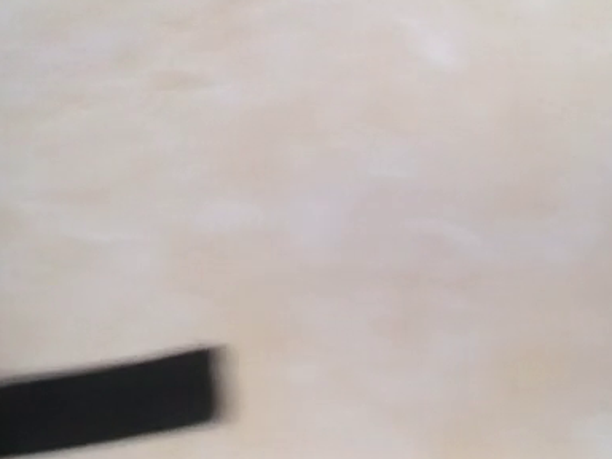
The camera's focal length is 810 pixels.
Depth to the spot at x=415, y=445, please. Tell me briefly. Close to 22.0cm.
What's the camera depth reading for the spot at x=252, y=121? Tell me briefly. Close to 26.8cm.
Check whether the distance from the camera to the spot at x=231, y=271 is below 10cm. No
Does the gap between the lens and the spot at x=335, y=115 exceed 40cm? No
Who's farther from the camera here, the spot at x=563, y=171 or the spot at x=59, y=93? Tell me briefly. The farther one is the spot at x=59, y=93.
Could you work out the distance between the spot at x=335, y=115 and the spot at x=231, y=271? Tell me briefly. Straight line: 6.0cm.
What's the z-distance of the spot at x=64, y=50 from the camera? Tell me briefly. The spot at x=64, y=50 sits about 29.9cm away.
